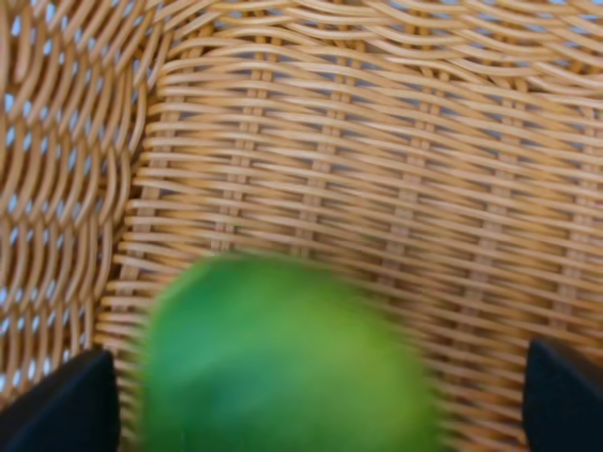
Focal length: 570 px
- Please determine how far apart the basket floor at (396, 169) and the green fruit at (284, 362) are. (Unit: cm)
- 7.9 cm.
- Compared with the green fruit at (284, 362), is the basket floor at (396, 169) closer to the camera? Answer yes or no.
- No.
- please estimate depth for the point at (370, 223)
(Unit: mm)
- 163 mm.
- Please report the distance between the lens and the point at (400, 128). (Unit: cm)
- 16.3 cm.
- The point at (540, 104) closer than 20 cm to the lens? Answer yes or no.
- Yes.
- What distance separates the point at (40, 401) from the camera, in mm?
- 94 mm.
